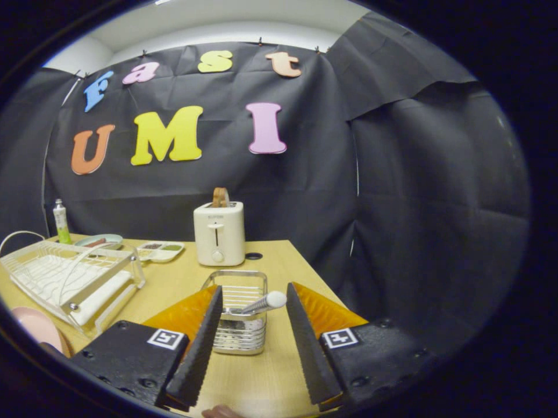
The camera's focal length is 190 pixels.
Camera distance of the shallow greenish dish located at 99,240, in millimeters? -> Estimated at 456 mm.
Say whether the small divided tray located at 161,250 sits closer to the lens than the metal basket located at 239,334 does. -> No
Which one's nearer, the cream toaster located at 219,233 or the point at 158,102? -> The cream toaster located at 219,233 is in front.
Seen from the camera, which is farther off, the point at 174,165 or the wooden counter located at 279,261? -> I'd go with the point at 174,165.
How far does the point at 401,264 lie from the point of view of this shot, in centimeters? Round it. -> Close to 57 cm.
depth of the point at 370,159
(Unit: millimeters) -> Maybe 745 mm.
